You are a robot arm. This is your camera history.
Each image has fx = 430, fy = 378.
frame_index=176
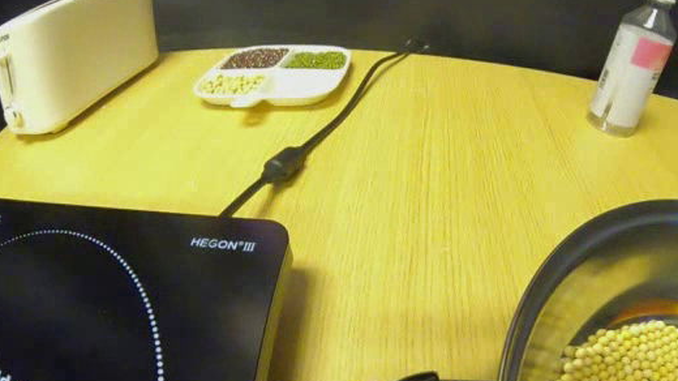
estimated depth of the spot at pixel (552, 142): 342 mm.
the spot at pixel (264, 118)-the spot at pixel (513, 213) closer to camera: The spot at pixel (513, 213).
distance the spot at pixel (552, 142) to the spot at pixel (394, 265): 217 mm.
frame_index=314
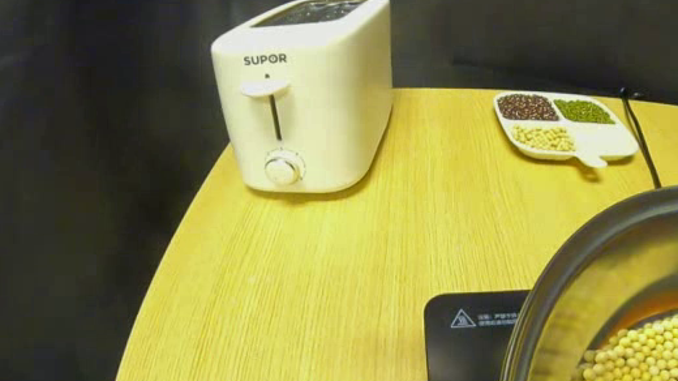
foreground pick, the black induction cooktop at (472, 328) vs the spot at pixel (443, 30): The black induction cooktop at (472, 328).
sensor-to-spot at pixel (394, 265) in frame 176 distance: 236 mm.
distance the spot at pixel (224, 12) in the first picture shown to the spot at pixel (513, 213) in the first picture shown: 549 mm.
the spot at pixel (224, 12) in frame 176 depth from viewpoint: 580 mm.
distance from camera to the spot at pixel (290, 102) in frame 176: 389 mm.
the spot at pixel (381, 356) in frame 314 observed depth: 246 mm.
